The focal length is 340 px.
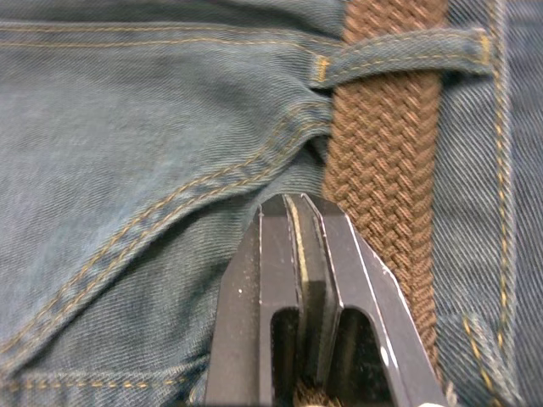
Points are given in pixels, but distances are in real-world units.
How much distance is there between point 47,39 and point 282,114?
113mm

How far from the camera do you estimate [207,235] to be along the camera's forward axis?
9.8cm

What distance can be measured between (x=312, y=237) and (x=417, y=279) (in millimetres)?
31

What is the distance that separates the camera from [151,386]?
0.08 meters

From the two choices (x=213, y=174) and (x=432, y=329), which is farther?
(x=213, y=174)

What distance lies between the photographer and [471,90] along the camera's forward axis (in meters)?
0.10

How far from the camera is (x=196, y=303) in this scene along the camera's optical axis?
93 millimetres

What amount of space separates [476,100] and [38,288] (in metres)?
0.14

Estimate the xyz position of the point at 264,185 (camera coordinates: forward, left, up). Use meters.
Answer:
(0.104, 0.002, 0.005)

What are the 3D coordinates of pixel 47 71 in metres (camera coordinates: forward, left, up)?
(0.139, 0.093, 0.055)

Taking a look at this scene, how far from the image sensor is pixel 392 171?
8.6cm

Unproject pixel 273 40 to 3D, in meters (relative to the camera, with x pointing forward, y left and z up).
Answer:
(0.119, -0.001, 0.058)

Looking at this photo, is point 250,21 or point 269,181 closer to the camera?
point 269,181

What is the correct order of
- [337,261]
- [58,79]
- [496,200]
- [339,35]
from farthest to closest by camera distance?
[58,79] → [339,35] → [496,200] → [337,261]

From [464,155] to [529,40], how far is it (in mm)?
45

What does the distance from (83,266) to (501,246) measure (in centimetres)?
11.6

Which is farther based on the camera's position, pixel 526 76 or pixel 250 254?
pixel 526 76

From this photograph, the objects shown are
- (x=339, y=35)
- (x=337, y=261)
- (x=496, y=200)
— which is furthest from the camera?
(x=339, y=35)

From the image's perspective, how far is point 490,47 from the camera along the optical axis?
9.6 cm

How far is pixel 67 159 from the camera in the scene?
0.12m

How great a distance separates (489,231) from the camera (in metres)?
0.09

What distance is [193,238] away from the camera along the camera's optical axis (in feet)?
0.32

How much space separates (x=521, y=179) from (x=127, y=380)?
117 mm
